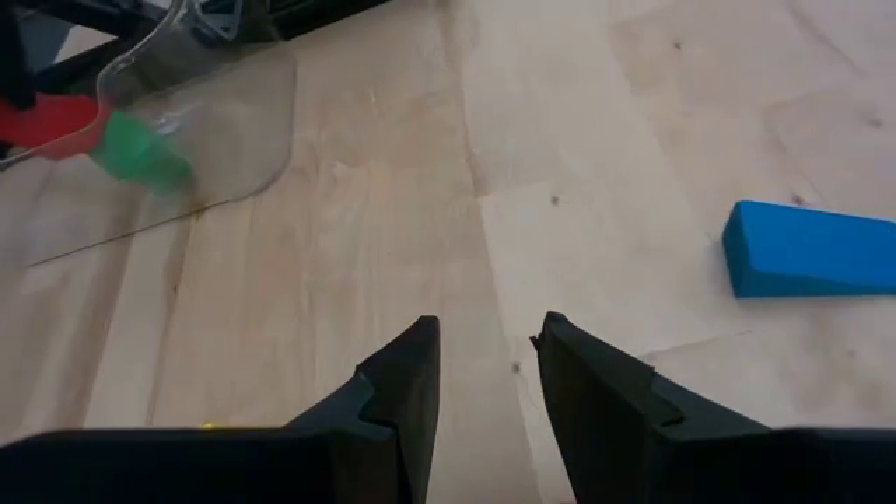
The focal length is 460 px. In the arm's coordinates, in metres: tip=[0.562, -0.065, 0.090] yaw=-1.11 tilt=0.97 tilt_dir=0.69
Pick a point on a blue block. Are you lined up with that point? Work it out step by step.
Blue block: at (811, 252)
Where the gripper would land if lowered vertically: (548, 413)
Error right in the image ≈ 0.101 m
Error up in the image ≈ 0.045 m
Image right, in the arm's axes = (cos(yaw), sin(yaw)) = (cos(-1.11), sin(-1.11)) = (0.445, -0.896)
Image up, in the arm's axes = (-sin(yaw), cos(yaw)) = (0.896, 0.445)
Move = error right × image right + error up × image up = 0.101 × (0.445, -0.896) + 0.045 × (0.896, 0.445) = (0.085, -0.070) m
Goal = tip + move = (0.562, -0.065) + (0.085, -0.070) = (0.647, -0.135) m
Distance to move = √(0.085² + (-0.070)²) = 0.110 m
Lined up (within 0.02 m)? 0.110 ≥ 0.02, so no
